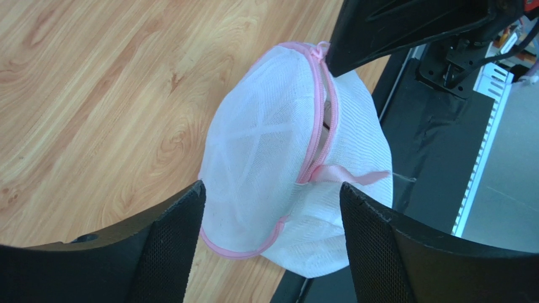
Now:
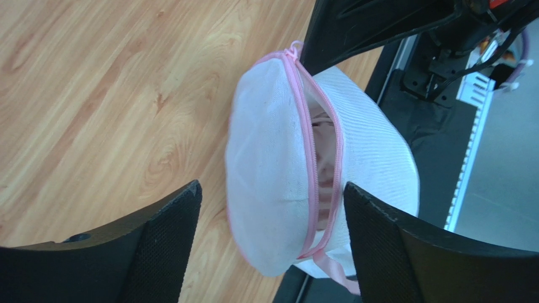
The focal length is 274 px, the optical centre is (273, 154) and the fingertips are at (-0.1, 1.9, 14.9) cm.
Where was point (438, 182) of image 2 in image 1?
[451, 173]
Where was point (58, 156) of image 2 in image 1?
[73, 130]
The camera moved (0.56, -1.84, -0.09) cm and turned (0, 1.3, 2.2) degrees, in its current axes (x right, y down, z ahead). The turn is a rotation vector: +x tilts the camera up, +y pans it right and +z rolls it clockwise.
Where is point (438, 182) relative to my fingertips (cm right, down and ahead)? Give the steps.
In image 1: (451, 173)
Lens distortion: small
Without the rotation = (451, 173) rotated by (0, -1.3, -2.2) degrees = (443, 166)
Disparity in y = 166 - 182 = -16 px
Pixels from centre = 166 - 154 = 12 px
Depth = (focal length * move down - pixels from centre * move ahead) / disparity = (274 * (-1.84) - 12 * (-0.09)) / (-16) = (-504.16 - (-1.08)) / (-16) = -503.08 / (-16) = 31.4 cm
Right of the camera ~ 19.2 cm
Down from the camera ~ 3.2 cm
From the fingertips = (right, down, depth) - fingertips = (19.2, 3.2, 31.4) - (-0.1, 1.9, 14.9) = (19.3, 1.3, 16.5) cm
Between the fingers? no
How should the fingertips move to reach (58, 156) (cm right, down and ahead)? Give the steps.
In image 1: (73, 130)
Lens distortion: small
Without the rotation = (73, 130) rotated by (0, -1.3, -2.2) degrees = (63, 138)
Disparity in y = 138 - 156 = -18 px
Pixels from centre = 138 - 154 = -16 px
Depth = (focal length * move down - pixels from centre * move ahead) / disparity = (274 * (-1.84) - (-16) * (-0.09)) / (-18) = (-504.16 - 1.44) / (-18) = -505.6 / (-18) = 28.1 cm
Right of the camera ~ -22.3 cm
Down from the camera ~ 0.2 cm
From the fingertips = (right, down, depth) - fingertips = (-22.3, 0.2, 28.1) - (-0.1, 1.9, 14.9) = (-22.2, -1.7, 13.2) cm
Between the fingers? no
